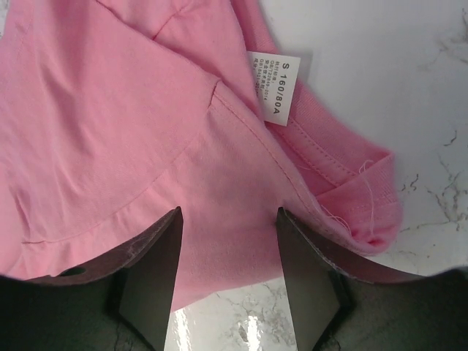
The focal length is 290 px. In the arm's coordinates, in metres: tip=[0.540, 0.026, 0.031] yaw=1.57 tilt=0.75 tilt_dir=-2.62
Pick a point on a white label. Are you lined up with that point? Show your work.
White label: at (275, 71)
Spot straight below the gripper: (233, 212)
Offset right in the picture ≈ 0.020 m
Offset up in the picture ≈ 0.072 m
Picture right, in the arm's axes = (cos(yaw), sin(yaw)) = (cos(1.57), sin(1.57)) = (0.001, 1.000)
Picture up, in the arm's axes = (-sin(yaw), cos(yaw)) = (-1.000, 0.001)
Move = offset right × picture right + offset up × picture up = 0.020 × (0.001, 1.000) + 0.072 × (-1.000, 0.001) = (-0.072, 0.020) m
Goal = tip + move = (0.540, 0.026) + (-0.072, 0.020) = (0.468, 0.046) m
Distance to move = √((-0.072)² + 0.020²) = 0.075 m
Lined up (within 0.02 m)? 0.075 ≥ 0.02, so no
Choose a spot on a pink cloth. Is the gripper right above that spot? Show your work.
Pink cloth: at (130, 115)
Spot straight below the gripper: (233, 212)
Offset right in the picture ≈ -0.071 m
Offset up in the picture ≈ 0.052 m
Picture right, in the arm's axes = (cos(yaw), sin(yaw)) = (cos(1.57), sin(1.57)) = (0.001, 1.000)
Picture up, in the arm's axes = (-sin(yaw), cos(yaw)) = (-1.000, 0.001)
Move = offset right × picture right + offset up × picture up = -0.071 × (0.001, 1.000) + 0.052 × (-1.000, 0.001) = (-0.052, -0.071) m
Goal = tip + move = (0.540, 0.026) + (-0.052, -0.071) = (0.488, -0.045) m
Distance to move = √((-0.052)² + (-0.071)²) = 0.088 m
Lined up (within 0.02 m)? 0.088 ≥ 0.02, so no
